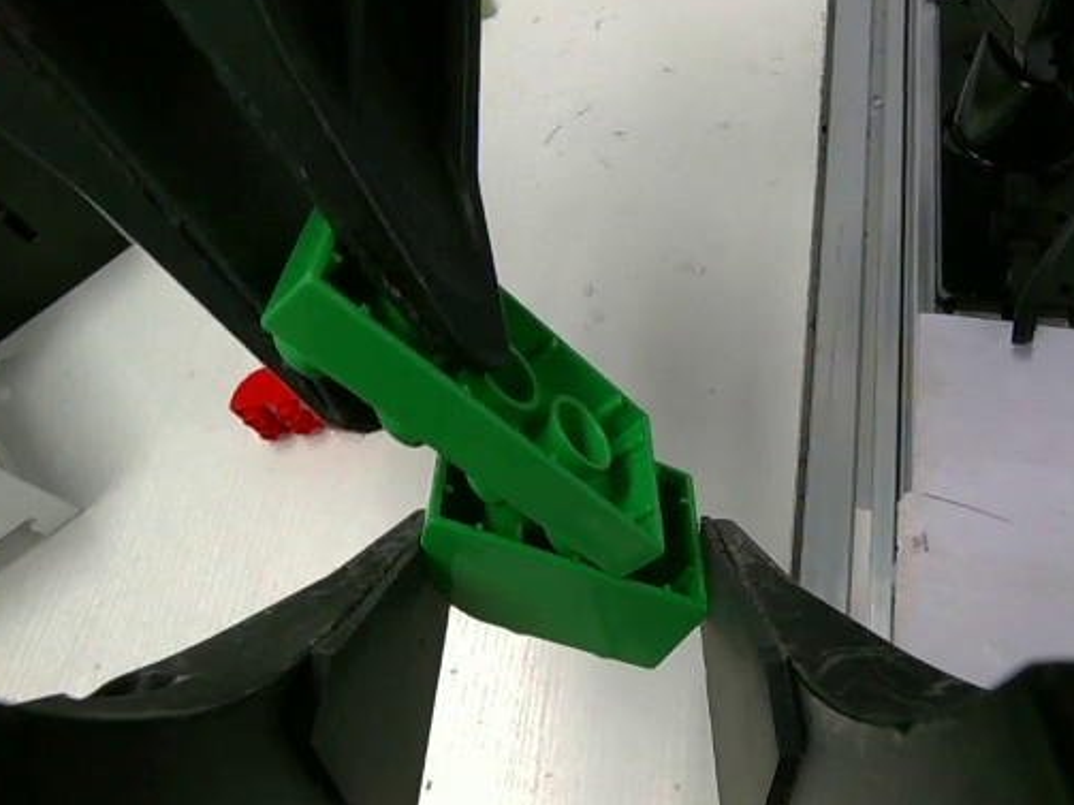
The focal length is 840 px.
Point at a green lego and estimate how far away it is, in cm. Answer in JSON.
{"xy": [551, 445], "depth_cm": 12.3}
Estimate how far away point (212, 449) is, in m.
0.400
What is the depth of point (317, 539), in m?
0.378
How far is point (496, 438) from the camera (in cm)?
11.1
